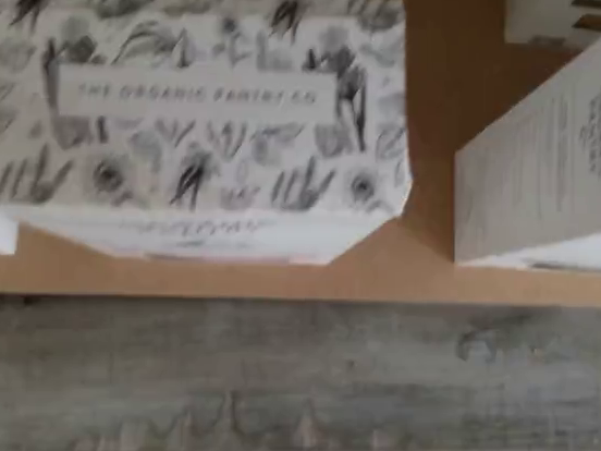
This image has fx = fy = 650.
What depth does the camera see pixel (319,210) at? Report lengths in inches. Number only.
7.3
I want to know how far pixel (138,425) is from the camera. Report lengths in inches. Number only.
16.2
In this picture, how far from the camera is pixel (143,437)? Report lengths in inches. Number only.
16.1
Compare pixel (399,354) with pixel (253,288): which one is closer to the camera?
pixel (253,288)
Taking depth into account, what's the distance between pixel (319,210) and pixel (210,367)? Report lengths in inches. Number only.
10.3
Camera distance of pixel (444,85)? Report lengths in inches. Number only.
15.1
